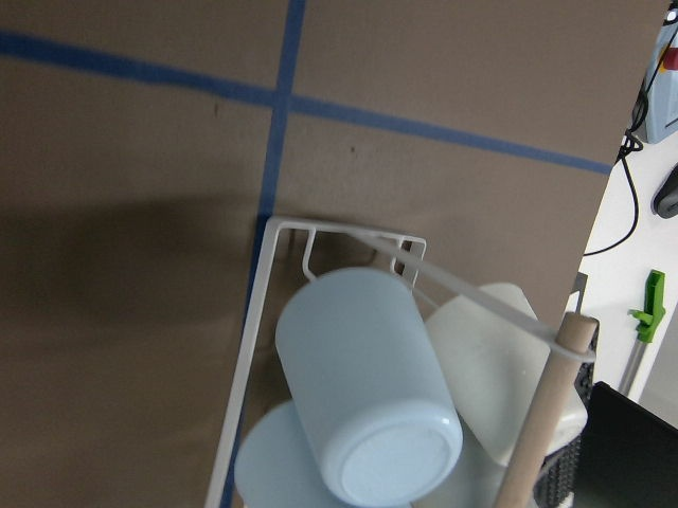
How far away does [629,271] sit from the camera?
34.43 inches

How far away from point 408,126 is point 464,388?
0.178 m

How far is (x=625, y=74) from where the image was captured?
0.470 meters

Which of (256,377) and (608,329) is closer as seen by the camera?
(256,377)

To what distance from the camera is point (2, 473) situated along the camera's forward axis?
0.855 feet

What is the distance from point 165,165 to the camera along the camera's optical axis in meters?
0.255

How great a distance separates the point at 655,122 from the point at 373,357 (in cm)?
68.6

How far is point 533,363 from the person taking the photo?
25.8cm

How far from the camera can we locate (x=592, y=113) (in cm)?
46.1

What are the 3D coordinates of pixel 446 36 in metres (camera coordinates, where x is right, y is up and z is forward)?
(0.072, 0.146, 0.331)

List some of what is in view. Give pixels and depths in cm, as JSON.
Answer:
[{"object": "light blue cup", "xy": [364, 423], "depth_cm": 17.8}]

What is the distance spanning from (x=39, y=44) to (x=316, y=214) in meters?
0.171

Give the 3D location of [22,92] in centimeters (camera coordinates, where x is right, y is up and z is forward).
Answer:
(-13.7, 6.9, 21.1)

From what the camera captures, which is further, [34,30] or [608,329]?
[608,329]

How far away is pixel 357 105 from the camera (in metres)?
0.310

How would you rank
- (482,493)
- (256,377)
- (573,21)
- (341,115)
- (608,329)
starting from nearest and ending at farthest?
(482,493)
(341,115)
(256,377)
(573,21)
(608,329)

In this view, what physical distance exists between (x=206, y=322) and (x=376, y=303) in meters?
0.128

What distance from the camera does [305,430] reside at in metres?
0.200
